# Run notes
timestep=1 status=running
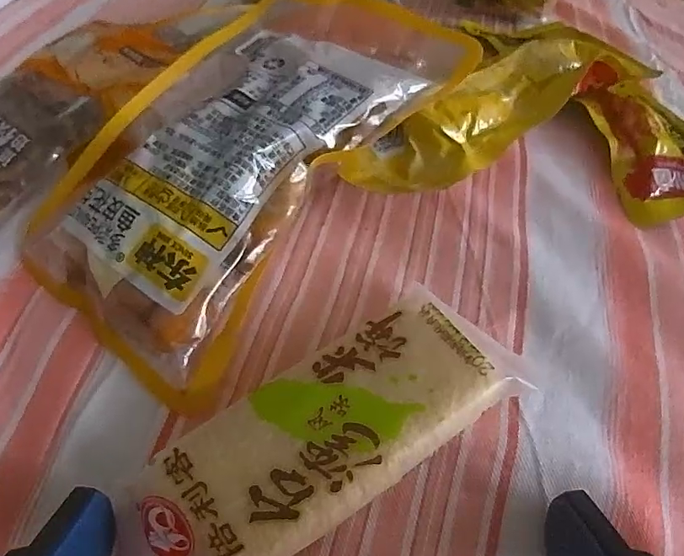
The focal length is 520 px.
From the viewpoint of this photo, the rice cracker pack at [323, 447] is 0.10 meters away.
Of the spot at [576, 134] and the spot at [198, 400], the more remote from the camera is the spot at [576, 134].
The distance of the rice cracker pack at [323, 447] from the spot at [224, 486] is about 0.02 meters.
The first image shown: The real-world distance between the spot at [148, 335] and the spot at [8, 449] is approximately 0.04 meters.
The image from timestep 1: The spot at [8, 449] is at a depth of 0.10 meters.
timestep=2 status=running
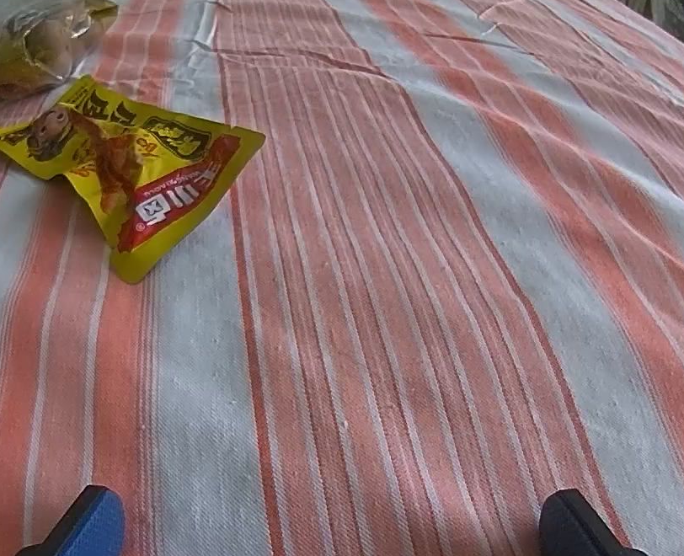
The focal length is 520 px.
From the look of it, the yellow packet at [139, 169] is 0.18 meters from the camera.
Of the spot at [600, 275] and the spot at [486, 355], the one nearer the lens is the spot at [486, 355].
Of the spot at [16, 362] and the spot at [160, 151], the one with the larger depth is the spot at [160, 151].
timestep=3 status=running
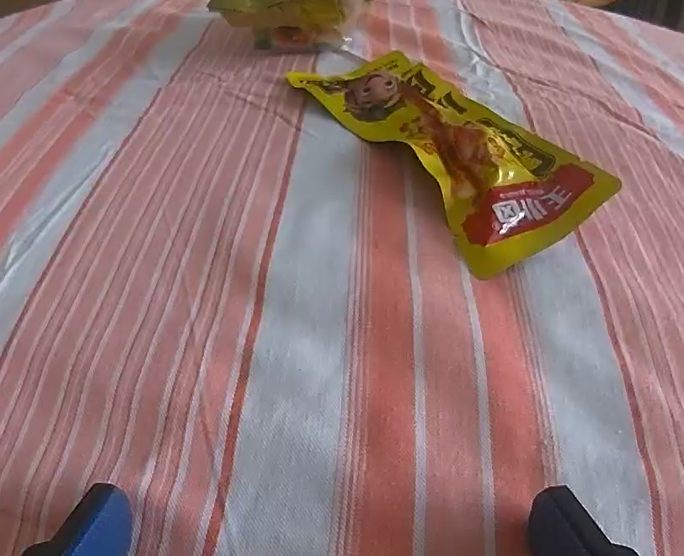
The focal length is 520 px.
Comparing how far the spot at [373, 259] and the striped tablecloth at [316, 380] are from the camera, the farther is the spot at [373, 259].
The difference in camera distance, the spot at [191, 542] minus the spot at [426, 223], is -0.08 meters.
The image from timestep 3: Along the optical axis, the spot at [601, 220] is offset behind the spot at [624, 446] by 0.07 meters.
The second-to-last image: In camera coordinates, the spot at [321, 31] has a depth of 0.31 meters.
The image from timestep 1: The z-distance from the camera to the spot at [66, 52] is 0.19 meters.
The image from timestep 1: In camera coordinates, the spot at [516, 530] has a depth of 0.09 meters.
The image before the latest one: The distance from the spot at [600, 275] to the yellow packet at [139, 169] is 0.17 meters.
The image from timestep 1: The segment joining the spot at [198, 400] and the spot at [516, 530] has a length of 0.07 meters.
